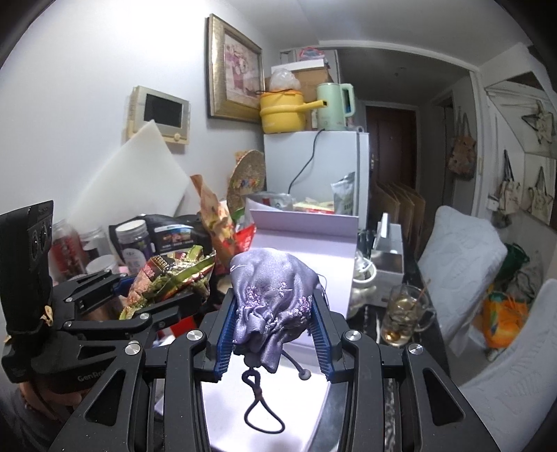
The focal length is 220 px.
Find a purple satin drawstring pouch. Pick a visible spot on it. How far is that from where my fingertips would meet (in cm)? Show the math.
Where the fingertips would meet: pixel (275, 296), depth ≈ 12.9 cm
Purple satin drawstring pouch: pixel (273, 286), depth ≈ 10.3 cm
Ahead = object depth − fingertip depth = 10.3 − 12.9 = -2.6 cm
Right of the fingertips ≈ -0.1 cm
Down from the fingertips ≈ -1.3 cm
Distance = √(ahead² + right² + down²) = √((-2.6)² + (-0.1)² + (-1.3)²) = 2.9 cm
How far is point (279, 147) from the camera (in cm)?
97.4
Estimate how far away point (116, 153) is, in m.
0.382
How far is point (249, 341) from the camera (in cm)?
8.8
